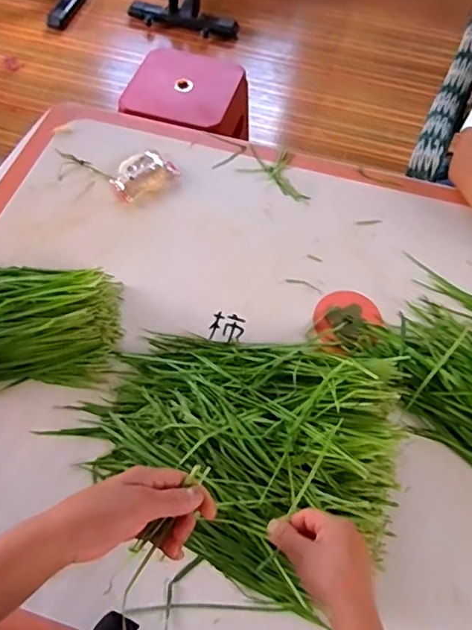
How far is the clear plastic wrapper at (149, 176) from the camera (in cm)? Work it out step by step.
Edge pixels: (115, 192), (172, 163)
Actual size ≈ 10.5 cm
Apparent size = √((172 - 115)² + (192 - 163)²) = 64 px
Focal length ≈ 520 px
Distance from the camera = focal length · actual size / apparent size = 520 · 10.5 / 64 = 85.3 cm
